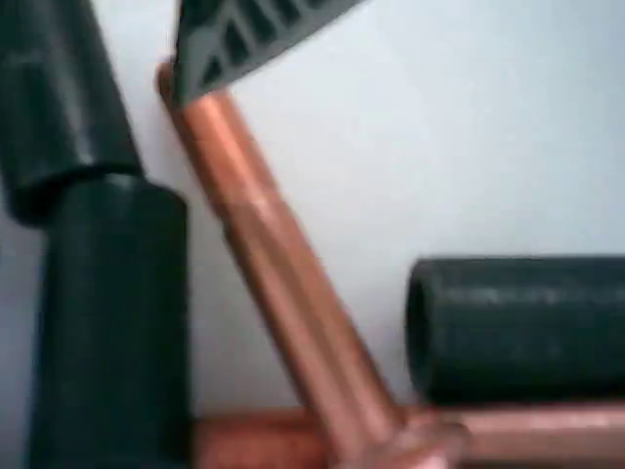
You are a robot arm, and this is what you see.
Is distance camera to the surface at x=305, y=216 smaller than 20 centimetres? Yes
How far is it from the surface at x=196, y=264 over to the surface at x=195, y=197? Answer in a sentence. A straight line from the surface at x=196, y=264 to the surface at x=195, y=197 would be 2.7 centimetres long.
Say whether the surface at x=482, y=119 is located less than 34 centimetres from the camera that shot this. Yes
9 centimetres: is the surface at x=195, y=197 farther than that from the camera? Yes
